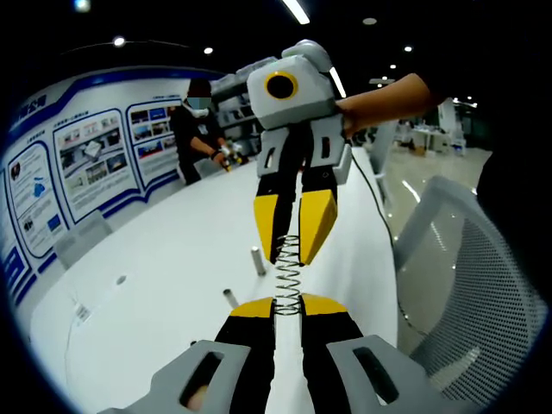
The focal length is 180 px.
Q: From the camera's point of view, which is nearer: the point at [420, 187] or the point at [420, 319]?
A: The point at [420, 319].
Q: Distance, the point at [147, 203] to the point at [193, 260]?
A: About 81 inches.
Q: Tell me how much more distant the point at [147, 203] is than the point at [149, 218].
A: About 43 inches.
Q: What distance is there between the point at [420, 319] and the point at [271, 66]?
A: About 15 inches.
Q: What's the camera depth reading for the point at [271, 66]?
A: About 5 inches.
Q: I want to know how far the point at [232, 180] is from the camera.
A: About 40 inches.
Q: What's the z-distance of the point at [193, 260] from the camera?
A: About 15 inches.
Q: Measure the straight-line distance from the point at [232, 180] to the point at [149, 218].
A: About 20 inches.
